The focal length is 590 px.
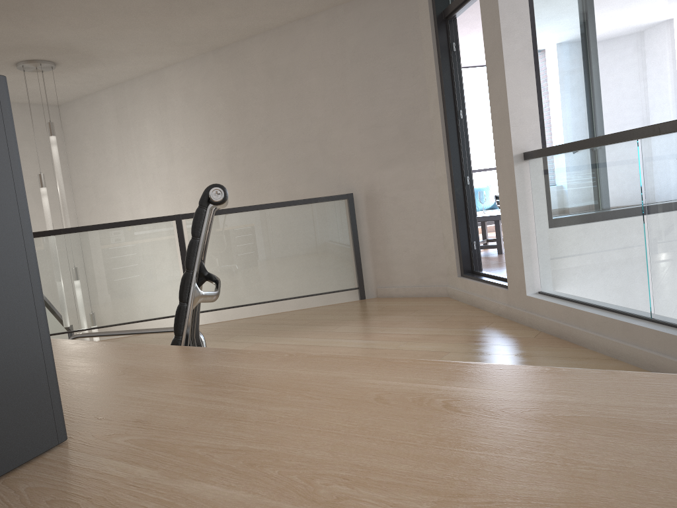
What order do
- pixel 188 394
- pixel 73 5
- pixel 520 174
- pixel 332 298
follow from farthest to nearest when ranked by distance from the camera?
pixel 332 298 > pixel 73 5 > pixel 520 174 > pixel 188 394

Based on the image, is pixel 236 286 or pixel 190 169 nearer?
pixel 236 286

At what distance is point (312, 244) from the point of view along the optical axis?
213 inches

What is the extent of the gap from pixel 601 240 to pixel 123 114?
6038mm

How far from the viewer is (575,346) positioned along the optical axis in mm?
3180

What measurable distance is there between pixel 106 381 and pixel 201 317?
6.40 m

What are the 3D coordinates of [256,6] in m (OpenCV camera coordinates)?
(-0.71, -2.15, 5.10)

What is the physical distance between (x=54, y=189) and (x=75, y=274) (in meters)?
3.38

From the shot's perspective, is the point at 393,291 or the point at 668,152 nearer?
the point at 668,152

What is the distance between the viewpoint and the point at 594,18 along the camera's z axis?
3.88 meters

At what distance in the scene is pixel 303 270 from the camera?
17.8 ft

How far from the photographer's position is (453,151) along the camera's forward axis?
4730 millimetres

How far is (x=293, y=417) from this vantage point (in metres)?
0.52

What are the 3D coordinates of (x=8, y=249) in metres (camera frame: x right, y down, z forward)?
(-0.28, 0.00, 0.49)

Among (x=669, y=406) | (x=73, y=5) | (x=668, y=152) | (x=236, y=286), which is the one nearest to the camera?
(x=669, y=406)

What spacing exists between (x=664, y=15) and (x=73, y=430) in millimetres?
4574

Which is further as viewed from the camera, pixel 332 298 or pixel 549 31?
pixel 332 298

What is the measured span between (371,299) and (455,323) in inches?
57.1

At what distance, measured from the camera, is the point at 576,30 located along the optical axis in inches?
152

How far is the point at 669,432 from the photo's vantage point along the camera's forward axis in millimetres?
403

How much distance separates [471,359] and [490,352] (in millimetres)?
150

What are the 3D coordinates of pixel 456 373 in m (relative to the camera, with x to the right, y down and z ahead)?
(0.12, 0.12, 0.59)

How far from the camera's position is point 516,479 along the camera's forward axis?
0.37m
